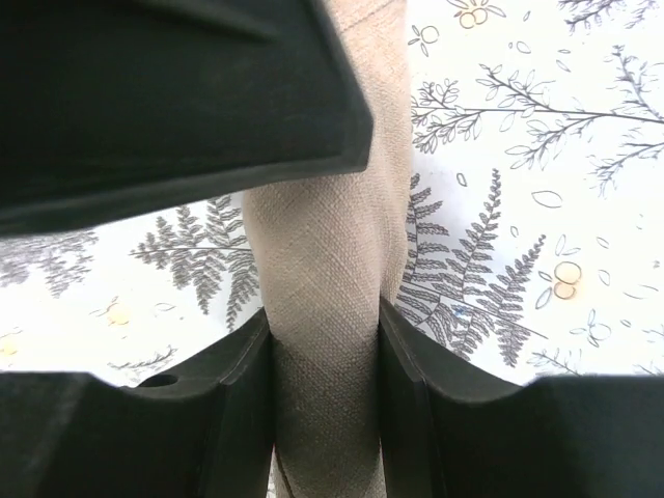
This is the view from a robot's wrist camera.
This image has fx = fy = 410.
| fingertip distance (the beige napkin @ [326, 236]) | 0.05 m |
